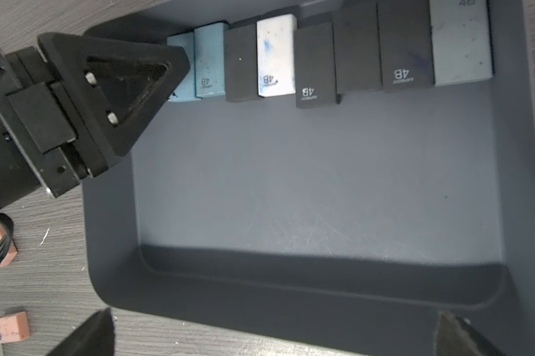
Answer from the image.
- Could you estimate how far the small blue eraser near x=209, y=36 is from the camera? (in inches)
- 9.0 in
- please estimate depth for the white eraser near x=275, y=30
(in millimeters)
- 206 mm
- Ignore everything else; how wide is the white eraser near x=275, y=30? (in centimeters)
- 2.3 cm
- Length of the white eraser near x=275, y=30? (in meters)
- 0.046 m
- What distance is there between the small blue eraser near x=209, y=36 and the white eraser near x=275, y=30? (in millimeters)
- 50 mm
